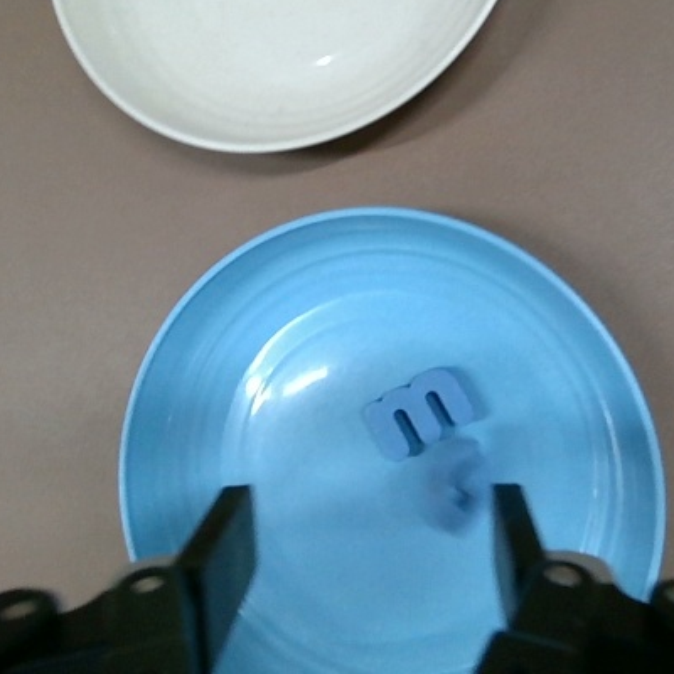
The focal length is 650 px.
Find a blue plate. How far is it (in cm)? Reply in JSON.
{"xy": [327, 312], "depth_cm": 26.7}
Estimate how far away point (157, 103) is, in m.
0.273
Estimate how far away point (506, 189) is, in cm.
25.9
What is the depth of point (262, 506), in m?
0.272
